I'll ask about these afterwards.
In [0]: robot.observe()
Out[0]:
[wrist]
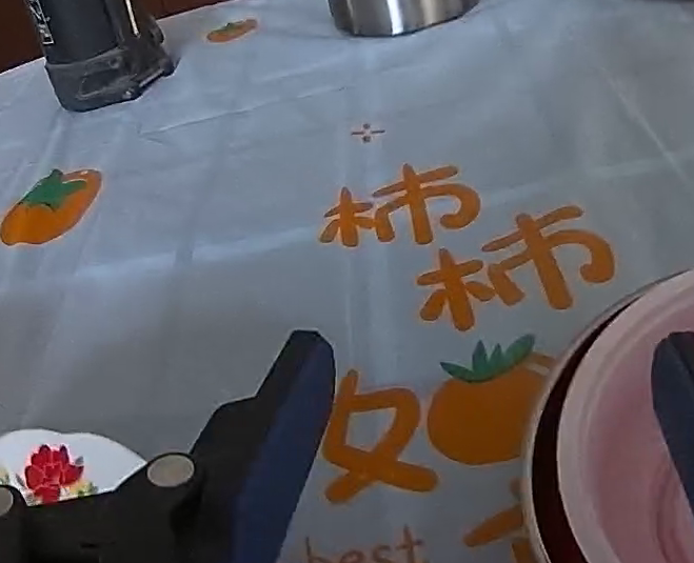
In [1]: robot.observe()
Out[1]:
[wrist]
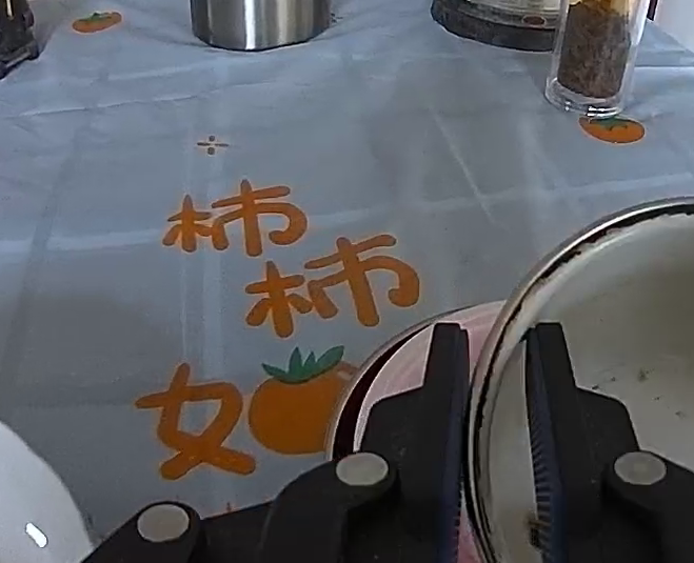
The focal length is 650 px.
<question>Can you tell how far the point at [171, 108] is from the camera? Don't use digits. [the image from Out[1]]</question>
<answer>Forty-five centimetres.</answer>
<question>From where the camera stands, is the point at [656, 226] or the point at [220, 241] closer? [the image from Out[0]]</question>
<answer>The point at [656, 226].</answer>
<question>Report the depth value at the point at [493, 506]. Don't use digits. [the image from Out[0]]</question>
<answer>Twenty centimetres.</answer>
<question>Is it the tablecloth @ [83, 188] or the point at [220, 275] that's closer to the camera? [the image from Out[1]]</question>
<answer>The point at [220, 275].</answer>
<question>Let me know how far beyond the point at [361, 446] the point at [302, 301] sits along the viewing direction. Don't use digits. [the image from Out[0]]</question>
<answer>Six centimetres.</answer>
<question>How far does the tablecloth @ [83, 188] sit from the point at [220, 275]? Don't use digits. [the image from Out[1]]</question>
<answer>Thirteen centimetres.</answer>
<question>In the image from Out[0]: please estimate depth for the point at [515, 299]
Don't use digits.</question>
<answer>Twenty-six centimetres.</answer>
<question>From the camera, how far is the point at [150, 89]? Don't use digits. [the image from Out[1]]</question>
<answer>Forty-seven centimetres.</answer>
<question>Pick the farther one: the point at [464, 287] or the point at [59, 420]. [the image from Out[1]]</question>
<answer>The point at [464, 287].</answer>
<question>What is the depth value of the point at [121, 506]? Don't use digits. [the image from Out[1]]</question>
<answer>Twenty-three centimetres.</answer>
